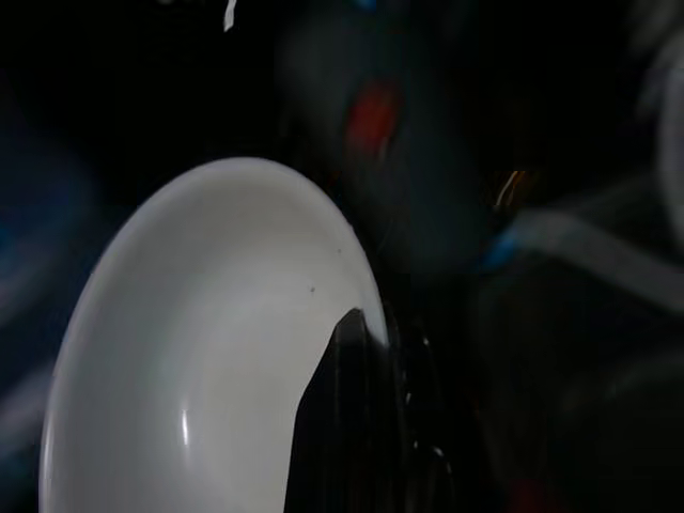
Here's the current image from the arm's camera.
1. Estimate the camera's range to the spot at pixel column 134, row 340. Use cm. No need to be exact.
16
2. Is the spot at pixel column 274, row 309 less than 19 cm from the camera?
Yes
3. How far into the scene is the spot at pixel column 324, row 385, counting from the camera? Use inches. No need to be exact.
3
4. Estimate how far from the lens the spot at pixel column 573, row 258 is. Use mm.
401
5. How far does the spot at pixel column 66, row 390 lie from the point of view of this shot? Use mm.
156
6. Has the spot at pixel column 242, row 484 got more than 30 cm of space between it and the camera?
No
